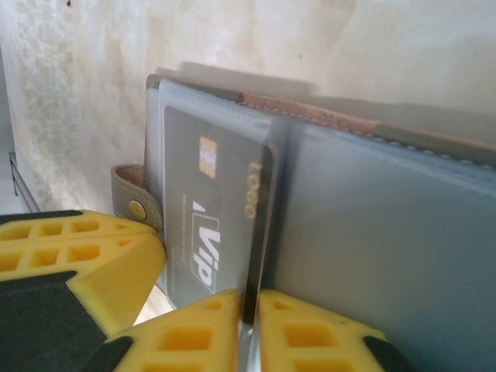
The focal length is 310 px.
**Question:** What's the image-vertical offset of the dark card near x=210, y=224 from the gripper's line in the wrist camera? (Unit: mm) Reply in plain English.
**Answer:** Jog 19mm up.

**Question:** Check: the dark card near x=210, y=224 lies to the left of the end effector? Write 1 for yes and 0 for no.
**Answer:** 1

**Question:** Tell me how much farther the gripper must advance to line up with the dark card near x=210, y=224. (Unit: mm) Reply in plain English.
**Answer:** Close to 15mm.

